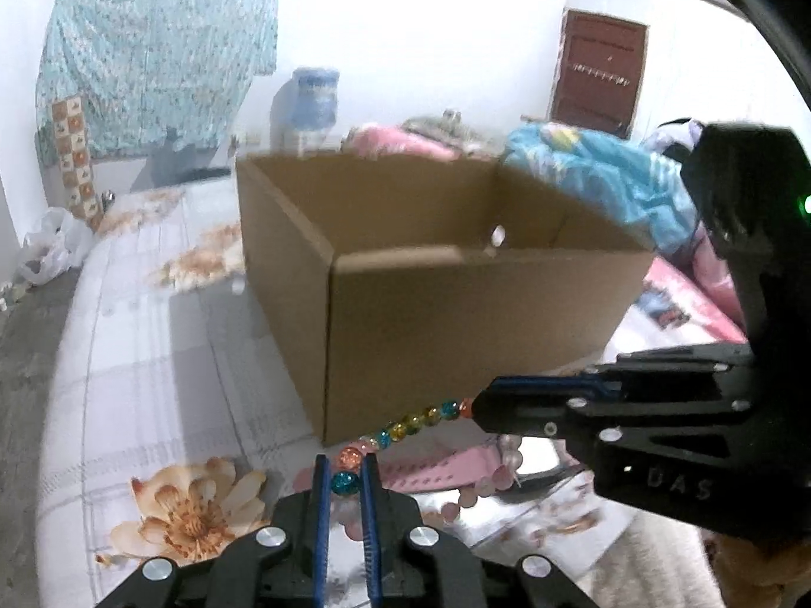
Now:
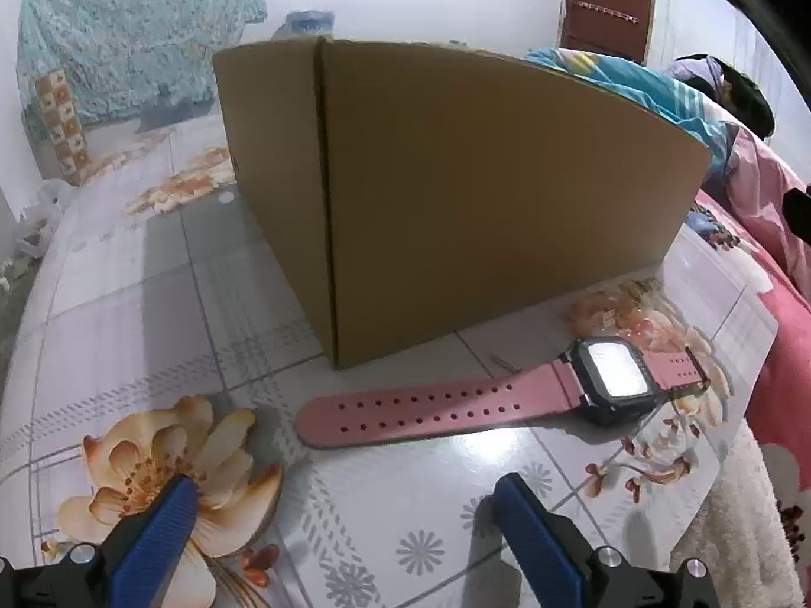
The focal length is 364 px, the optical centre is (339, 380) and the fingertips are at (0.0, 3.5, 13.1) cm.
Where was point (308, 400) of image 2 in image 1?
[303, 468]
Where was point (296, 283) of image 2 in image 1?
[298, 379]
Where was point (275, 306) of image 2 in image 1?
[279, 393]
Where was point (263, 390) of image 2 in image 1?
[271, 458]
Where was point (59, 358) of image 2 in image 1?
[102, 412]
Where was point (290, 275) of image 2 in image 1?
[293, 371]
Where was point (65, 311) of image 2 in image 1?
[103, 371]
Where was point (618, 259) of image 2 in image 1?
[560, 353]
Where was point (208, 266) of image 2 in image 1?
[227, 353]
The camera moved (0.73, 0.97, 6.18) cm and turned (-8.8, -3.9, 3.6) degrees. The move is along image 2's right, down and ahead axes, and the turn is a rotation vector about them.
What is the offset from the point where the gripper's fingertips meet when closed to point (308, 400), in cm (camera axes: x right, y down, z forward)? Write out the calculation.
Match in image 1: (303, 468)
Lens distortion: small
Corrected for the turn = (303, 468) rotated by (8.8, 3.9, -3.6) degrees = (332, 412)
Parallax in x = 332 - 308 = 24 px
Pixels from centre = 332 - 339 = -7 px
Depth = (focal length * move right - pixels from centre * move ahead) / parallax = (364 * 0.73 - (-7) * 6.18) / 24 = (265.72 - (-43.26)) / 24 = 308.98 / 24 = 12.9 cm
Right of the camera = (x - centre x) * depth / focal length = (308 - 339) * 12.9 / 364 = -1.1 cm
Down from the camera = (y - centre y) * depth / focal length = (400 - 380) * 12.9 / 364 = 0.7 cm
From the fingertips = (right, down, depth) - fingertips = (-1.1, 0.7, 12.9) - (0.0, 3.5, 13.1) = (-1.1, -2.8, -0.2) cm
Between the fingers? no
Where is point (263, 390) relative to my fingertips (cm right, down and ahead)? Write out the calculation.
Match in image 1: (271, 458)
Lens distortion: small
Corrected for the turn = (271, 458) rotated by (8.8, 3.9, -3.6) degrees = (301, 404)
Parallax in x = 301 - 263 = 38 px
Pixels from centre = 301 - 339 = -38 px
Depth = (focal length * move right - pixels from centre * move ahead) / parallax = (364 * 0.73 - (-38) * 6.18) / 38 = (265.72 - (-234.84)) / 38 = 500.56 / 38 = 13.2 cm
Right of the camera = (x - centre x) * depth / focal length = (263 - 339) * 13.2 / 364 = -2.8 cm
Down from the camera = (y - centre y) * depth / focal length = (390 - 380) * 13.2 / 364 = 0.4 cm
From the fingertips = (right, down, depth) - fingertips = (-2.8, 0.4, 13.2) - (0.0, 3.5, 13.1) = (-2.8, -3.1, 0.1) cm
Between the fingers? no
